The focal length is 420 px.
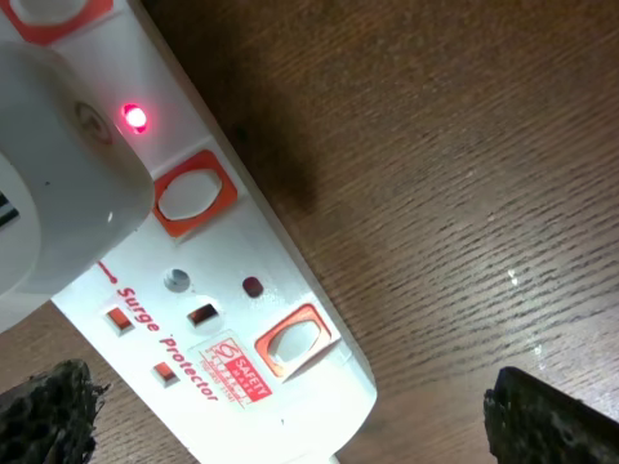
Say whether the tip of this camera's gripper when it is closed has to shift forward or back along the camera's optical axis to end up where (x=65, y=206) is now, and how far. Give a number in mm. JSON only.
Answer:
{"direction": "back", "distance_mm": 19}

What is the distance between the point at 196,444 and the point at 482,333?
0.364ft

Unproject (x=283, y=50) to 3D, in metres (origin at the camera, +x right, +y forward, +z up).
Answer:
(-0.008, 0.122, 0.053)

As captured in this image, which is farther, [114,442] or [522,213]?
[114,442]

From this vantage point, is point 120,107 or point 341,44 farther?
point 341,44

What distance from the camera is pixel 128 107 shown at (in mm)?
101

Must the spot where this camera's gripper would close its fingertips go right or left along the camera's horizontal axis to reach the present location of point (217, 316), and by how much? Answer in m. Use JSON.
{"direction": "left", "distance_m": 0.023}

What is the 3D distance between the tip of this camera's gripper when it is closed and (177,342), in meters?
0.046

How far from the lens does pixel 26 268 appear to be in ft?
0.252

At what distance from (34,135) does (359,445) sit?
16.6 cm

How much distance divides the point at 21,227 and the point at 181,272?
0.152ft

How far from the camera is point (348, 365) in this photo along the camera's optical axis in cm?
13.6

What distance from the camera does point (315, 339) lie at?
0.426 ft

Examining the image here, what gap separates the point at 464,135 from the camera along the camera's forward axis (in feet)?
0.441

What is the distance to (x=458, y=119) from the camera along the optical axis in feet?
0.435

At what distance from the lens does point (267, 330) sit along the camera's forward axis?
0.125 metres

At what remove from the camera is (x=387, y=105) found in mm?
129

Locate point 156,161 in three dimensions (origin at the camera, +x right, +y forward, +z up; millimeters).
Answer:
(-39, 106, 18)

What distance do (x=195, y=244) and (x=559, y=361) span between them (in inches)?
5.90

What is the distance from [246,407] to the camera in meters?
0.132

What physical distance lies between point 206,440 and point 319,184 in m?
0.092

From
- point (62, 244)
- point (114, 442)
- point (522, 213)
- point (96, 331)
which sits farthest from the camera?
point (114, 442)

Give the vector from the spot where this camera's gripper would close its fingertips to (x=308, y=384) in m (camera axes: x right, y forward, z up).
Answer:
(0.003, 0.038, -0.014)

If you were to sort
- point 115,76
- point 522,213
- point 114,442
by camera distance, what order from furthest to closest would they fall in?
1. point 114,442
2. point 522,213
3. point 115,76

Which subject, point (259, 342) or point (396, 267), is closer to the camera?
point (259, 342)

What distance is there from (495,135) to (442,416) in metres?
0.115

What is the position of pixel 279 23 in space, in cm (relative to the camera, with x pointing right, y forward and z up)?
(-0.9, 11.9, 6.0)
